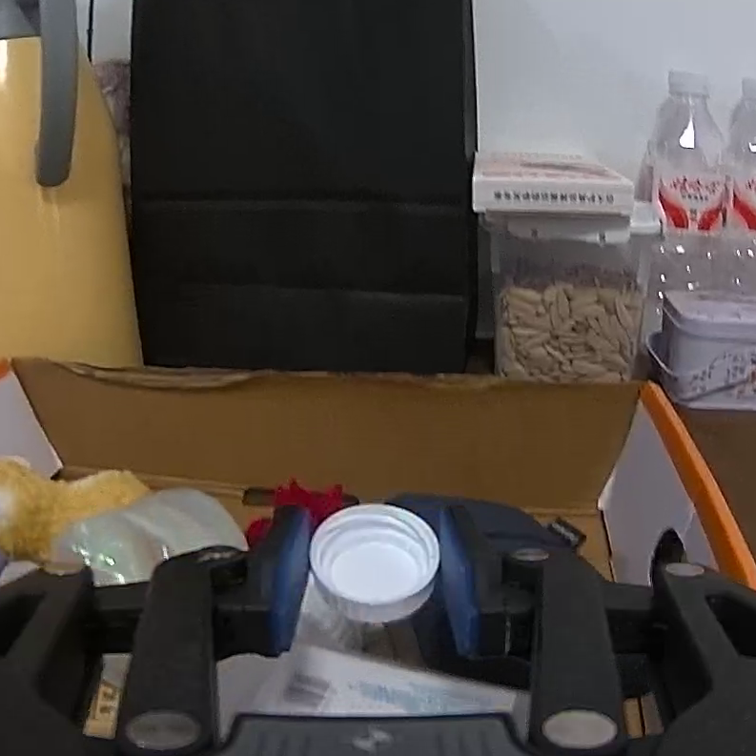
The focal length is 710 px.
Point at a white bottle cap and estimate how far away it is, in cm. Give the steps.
Pixel: (375, 559)
Opposite edges: (374, 504), (374, 623)
Apparent size = 623 - 504 = 119 px
Real size: about 2.2 cm
Depth = focal length * real size / apparent size = 710 * 2.2 / 119 = 13.1 cm
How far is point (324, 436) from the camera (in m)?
0.332
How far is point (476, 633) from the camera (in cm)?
9.5
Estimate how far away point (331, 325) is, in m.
0.500
